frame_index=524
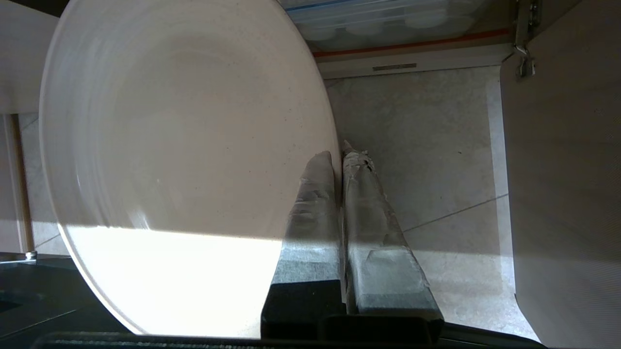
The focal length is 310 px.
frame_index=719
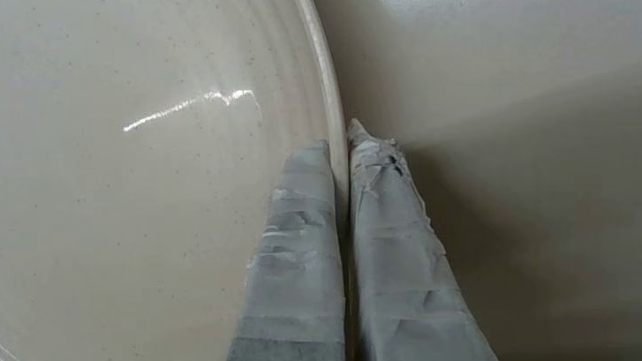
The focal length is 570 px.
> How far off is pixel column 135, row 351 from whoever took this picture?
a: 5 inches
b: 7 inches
b
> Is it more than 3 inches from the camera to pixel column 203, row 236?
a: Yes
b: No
a
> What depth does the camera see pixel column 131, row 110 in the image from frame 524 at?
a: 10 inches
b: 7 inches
b
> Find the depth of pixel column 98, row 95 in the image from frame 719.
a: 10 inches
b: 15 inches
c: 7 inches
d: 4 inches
c
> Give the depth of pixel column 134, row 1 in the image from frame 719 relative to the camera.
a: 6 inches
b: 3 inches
a
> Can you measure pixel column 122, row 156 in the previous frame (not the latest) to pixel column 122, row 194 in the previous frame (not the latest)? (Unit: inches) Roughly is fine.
1 inch.
